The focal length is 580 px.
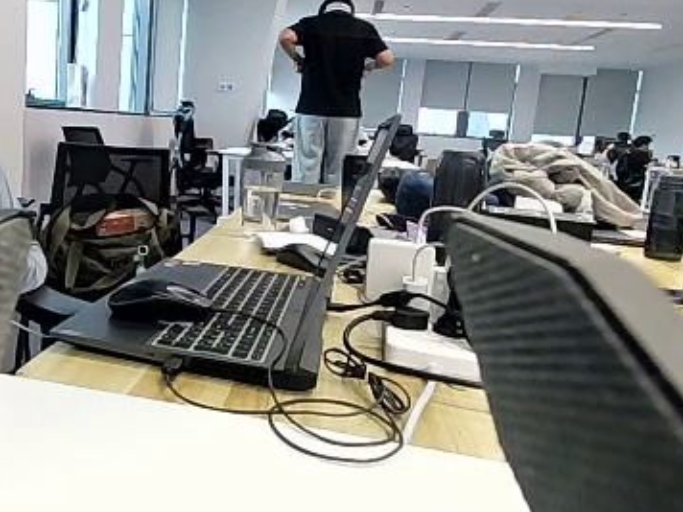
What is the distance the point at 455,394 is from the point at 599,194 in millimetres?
1330

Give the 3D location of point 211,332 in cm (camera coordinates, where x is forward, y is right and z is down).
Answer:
(58.5, -13.2, 7.8)

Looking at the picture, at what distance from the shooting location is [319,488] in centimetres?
38.1

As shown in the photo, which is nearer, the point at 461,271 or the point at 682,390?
the point at 682,390

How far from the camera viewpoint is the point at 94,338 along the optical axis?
0.54 m

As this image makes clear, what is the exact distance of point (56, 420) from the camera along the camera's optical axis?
40.2 centimetres

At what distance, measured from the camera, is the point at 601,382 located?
0.07m

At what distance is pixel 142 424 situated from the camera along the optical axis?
0.42 meters

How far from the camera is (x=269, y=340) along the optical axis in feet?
1.93

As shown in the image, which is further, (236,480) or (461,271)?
(236,480)

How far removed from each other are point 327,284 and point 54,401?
1.430ft

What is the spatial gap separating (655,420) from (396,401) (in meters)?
0.47

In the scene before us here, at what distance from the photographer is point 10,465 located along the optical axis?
0.35 meters

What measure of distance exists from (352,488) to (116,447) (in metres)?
0.16

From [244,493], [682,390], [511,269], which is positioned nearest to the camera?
[682,390]

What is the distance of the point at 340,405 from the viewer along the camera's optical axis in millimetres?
513

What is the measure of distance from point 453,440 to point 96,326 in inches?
13.75

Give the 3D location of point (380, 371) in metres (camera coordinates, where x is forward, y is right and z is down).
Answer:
(0.604, 0.037, 0.114)

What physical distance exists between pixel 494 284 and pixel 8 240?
0.07 meters

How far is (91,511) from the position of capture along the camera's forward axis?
1.053 feet

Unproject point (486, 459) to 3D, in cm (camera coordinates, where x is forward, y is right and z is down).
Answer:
(45.2, 10.0, 14.4)

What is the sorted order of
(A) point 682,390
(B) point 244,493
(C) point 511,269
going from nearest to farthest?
(A) point 682,390
(C) point 511,269
(B) point 244,493

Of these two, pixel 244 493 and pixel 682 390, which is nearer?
pixel 682 390
